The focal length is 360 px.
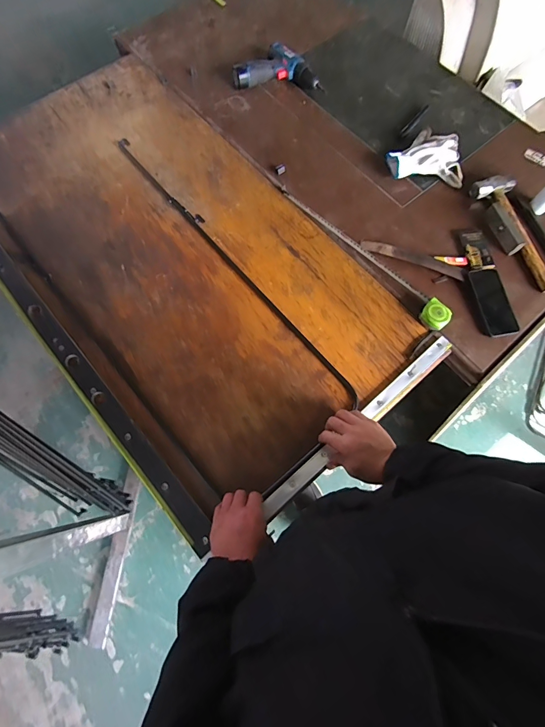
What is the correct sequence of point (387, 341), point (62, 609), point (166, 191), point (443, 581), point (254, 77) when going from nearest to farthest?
point (443, 581), point (387, 341), point (166, 191), point (254, 77), point (62, 609)

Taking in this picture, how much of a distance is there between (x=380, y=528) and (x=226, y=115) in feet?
3.47

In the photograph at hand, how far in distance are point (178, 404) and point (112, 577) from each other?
0.92m

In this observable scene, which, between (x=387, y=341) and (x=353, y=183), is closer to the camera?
(x=387, y=341)

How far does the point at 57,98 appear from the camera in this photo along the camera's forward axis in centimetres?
96.6

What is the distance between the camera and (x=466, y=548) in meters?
0.25

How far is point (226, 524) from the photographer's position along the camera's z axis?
1.858 ft

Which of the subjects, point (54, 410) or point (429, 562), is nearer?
point (429, 562)

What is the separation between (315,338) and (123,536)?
1.06 meters

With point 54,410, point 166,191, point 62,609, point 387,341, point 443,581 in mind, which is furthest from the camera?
point 54,410

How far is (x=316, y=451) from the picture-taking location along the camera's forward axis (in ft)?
2.22

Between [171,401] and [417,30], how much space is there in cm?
145.0

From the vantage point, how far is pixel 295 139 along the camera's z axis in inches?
36.58

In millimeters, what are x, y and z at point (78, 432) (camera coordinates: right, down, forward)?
(-781, 280, 1448)

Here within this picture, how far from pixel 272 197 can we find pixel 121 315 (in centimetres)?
46.0

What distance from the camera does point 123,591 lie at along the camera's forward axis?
4.090ft

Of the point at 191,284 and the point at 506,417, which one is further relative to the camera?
the point at 506,417

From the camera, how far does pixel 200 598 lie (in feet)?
1.55

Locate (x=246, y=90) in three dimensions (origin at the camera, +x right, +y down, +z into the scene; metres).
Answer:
(-0.072, -0.754, 0.993)

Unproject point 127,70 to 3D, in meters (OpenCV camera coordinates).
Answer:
(-0.404, -0.816, 1.001)

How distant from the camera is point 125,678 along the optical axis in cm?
117.5

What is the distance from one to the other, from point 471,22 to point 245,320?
4.185 ft

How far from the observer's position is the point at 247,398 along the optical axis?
0.72m
